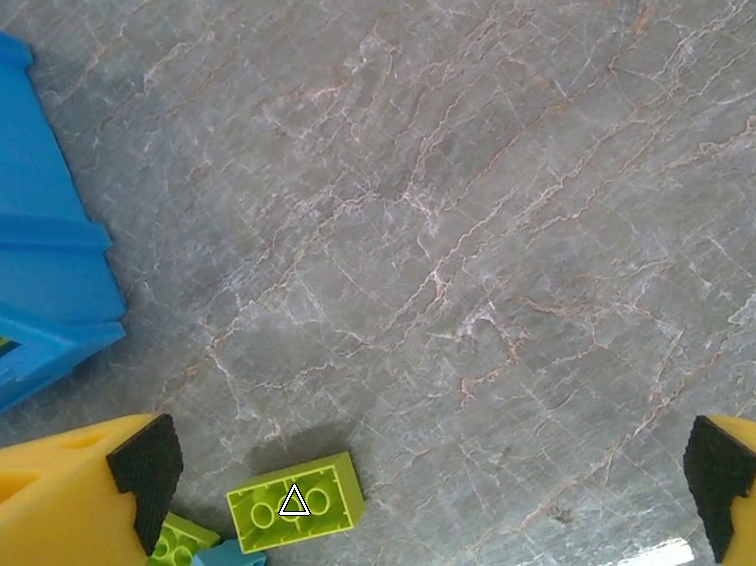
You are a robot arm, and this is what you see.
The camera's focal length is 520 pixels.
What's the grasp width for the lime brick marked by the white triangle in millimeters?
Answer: 36 millimetres
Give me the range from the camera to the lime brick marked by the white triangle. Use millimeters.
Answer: 259 millimetres
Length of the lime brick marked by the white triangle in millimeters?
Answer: 68 millimetres
